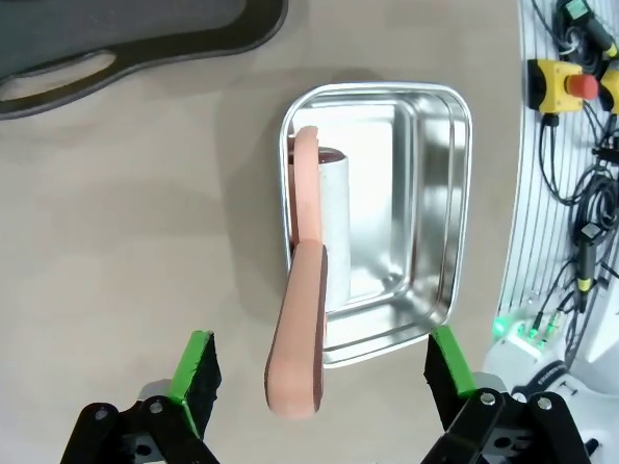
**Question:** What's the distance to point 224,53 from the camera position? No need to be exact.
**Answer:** 8 in.

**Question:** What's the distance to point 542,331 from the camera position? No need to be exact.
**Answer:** 24 in.

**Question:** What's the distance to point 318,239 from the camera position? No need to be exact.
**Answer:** 8 in.

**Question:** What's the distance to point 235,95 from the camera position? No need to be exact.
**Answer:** 9 in.

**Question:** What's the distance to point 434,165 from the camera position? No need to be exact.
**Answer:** 10 in.

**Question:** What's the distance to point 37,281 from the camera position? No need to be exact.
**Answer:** 9 in.

